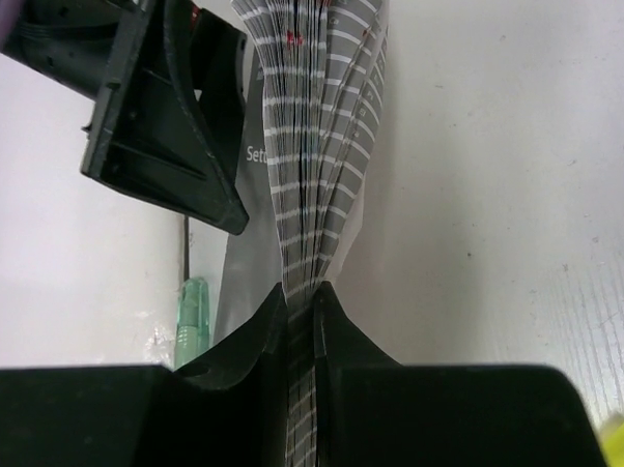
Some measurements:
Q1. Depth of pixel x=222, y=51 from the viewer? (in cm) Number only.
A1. 27.3

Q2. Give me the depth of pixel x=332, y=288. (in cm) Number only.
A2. 13.4

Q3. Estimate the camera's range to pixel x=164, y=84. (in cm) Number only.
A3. 20.2

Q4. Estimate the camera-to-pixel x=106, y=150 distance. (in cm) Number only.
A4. 20.1

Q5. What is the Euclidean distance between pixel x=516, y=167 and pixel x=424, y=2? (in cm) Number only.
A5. 13.2

